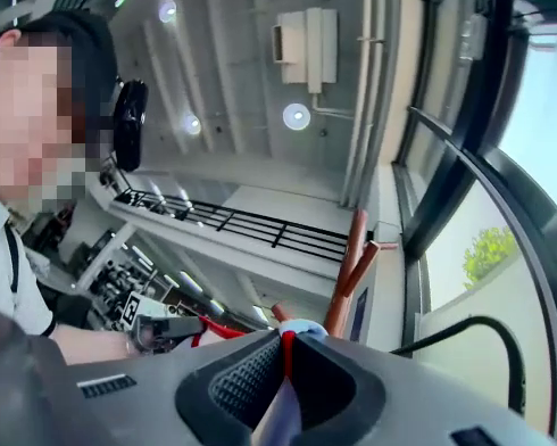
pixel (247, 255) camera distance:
2731 mm.
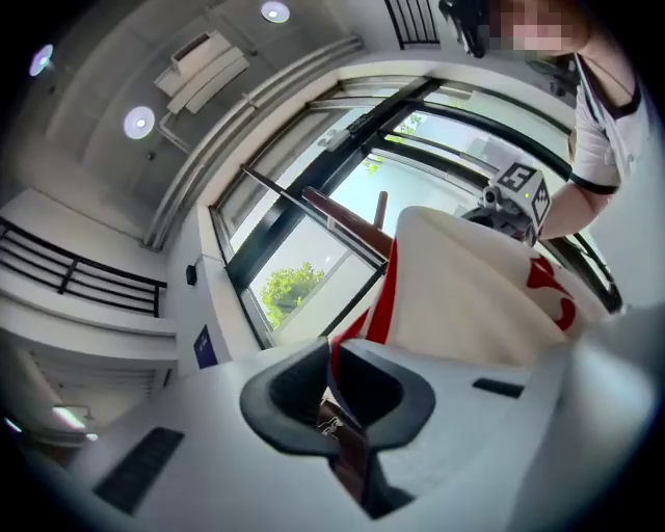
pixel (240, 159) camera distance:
2216 mm.
